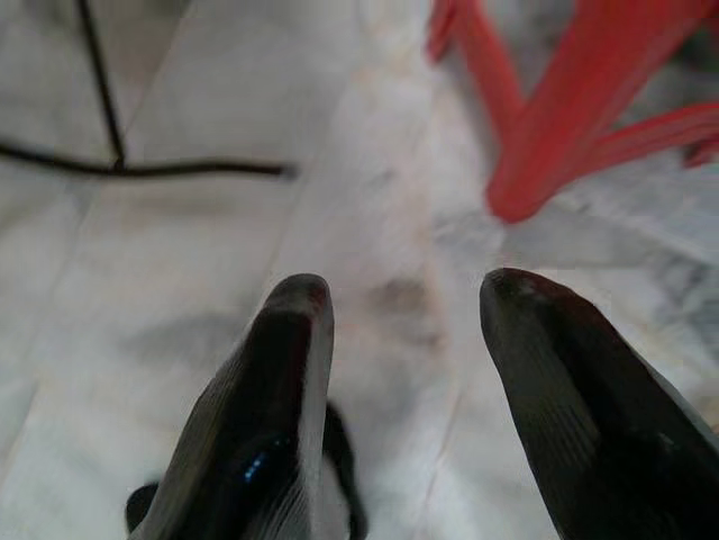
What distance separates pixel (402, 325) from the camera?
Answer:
Its depth is about 65.4 cm.
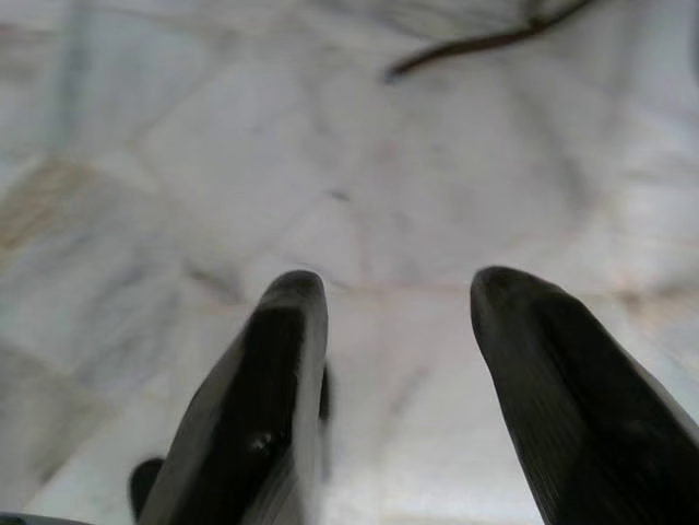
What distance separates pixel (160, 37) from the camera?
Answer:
Its depth is about 88.7 cm.
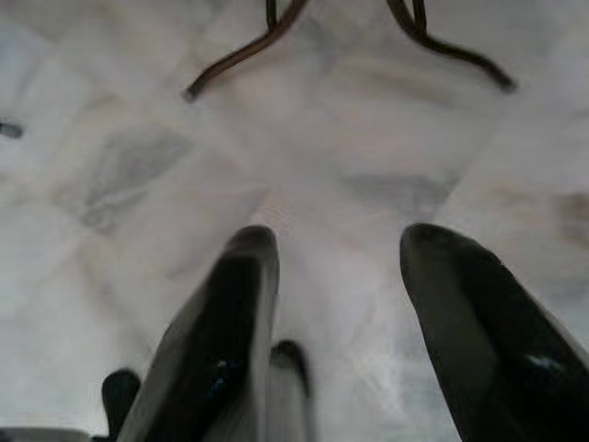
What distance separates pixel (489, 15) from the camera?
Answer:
Its depth is about 81.4 cm.
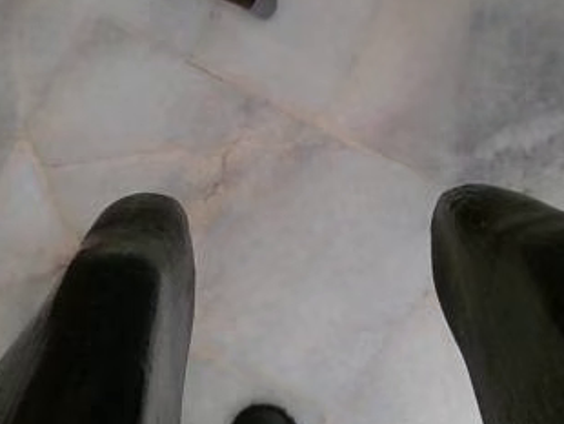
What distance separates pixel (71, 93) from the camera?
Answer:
Its depth is about 71.5 cm.
